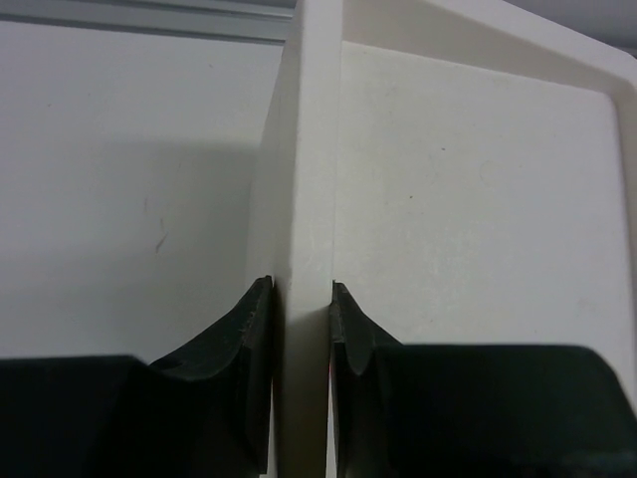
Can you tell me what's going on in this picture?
Two black gripper fingers are closed around the rim of a pale, open container-like object, with a light surface behind it.
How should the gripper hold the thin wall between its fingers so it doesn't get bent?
Gently, with a light squeeze.
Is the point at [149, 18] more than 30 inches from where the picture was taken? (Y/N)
N.
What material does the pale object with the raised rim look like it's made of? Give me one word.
Plastic
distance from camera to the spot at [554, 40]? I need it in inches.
Approximately 7.0 inches.
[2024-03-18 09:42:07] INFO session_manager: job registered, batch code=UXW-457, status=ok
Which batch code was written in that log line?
The batch code in the log line is UXW-457.
